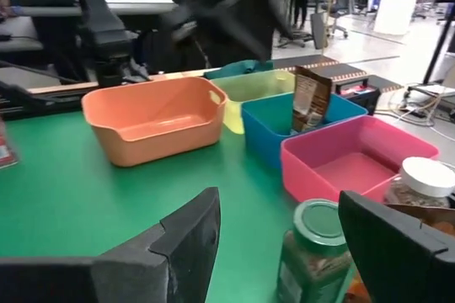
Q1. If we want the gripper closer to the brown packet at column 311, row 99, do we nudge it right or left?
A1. right

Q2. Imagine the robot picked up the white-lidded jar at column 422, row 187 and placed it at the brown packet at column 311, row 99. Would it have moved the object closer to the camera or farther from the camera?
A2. farther

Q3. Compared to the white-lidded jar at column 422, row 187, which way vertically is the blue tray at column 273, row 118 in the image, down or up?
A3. up

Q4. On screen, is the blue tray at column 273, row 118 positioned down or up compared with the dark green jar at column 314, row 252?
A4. up

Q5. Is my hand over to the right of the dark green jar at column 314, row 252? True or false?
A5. false

